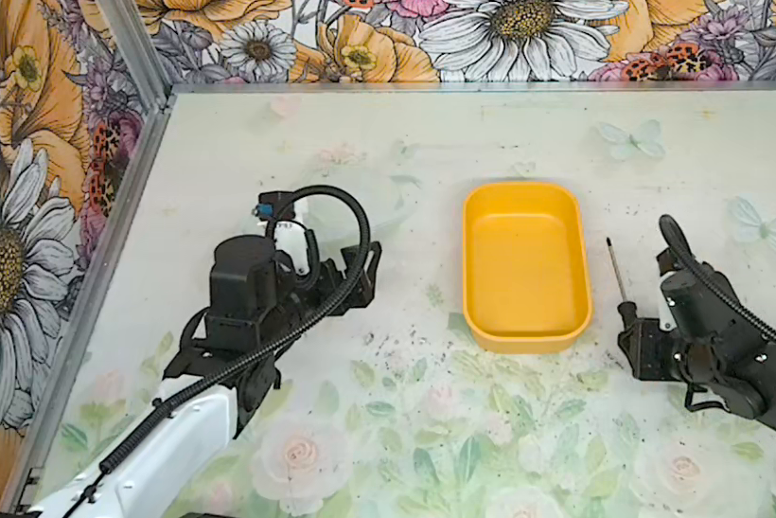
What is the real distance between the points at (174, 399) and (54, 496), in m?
0.112
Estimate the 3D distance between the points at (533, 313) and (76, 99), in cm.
71.6
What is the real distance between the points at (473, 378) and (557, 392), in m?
0.107
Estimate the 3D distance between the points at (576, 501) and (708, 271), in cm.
32.1
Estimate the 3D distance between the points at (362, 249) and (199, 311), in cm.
16.5
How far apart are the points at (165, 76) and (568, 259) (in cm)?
77.0
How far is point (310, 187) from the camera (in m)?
0.731
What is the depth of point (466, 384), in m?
0.910
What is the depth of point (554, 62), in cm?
124.8
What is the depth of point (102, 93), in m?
1.110
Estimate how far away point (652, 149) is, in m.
1.160
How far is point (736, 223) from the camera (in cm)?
106.3
